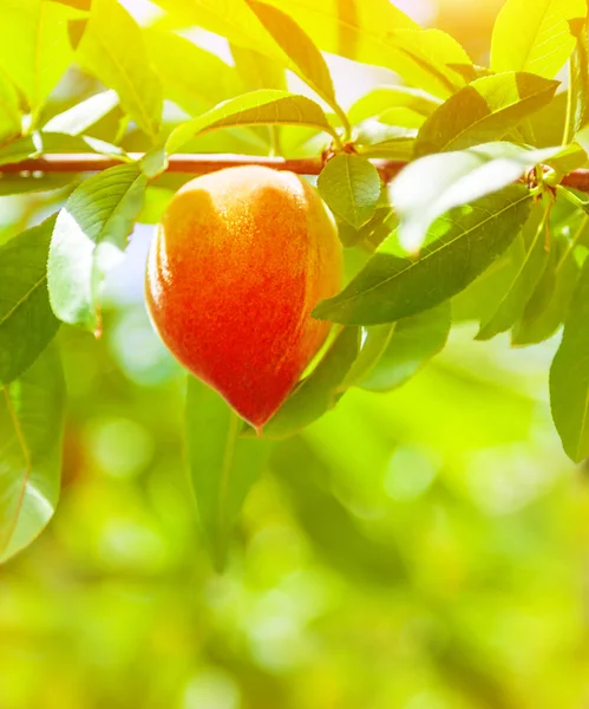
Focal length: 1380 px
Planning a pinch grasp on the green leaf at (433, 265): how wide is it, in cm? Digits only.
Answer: 2.4
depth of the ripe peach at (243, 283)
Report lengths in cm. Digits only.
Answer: 41.9
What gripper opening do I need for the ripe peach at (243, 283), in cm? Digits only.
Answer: 6.0
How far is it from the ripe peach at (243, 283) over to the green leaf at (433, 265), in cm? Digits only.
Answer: 5.9
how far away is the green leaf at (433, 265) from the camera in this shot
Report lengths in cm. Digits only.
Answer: 40.2
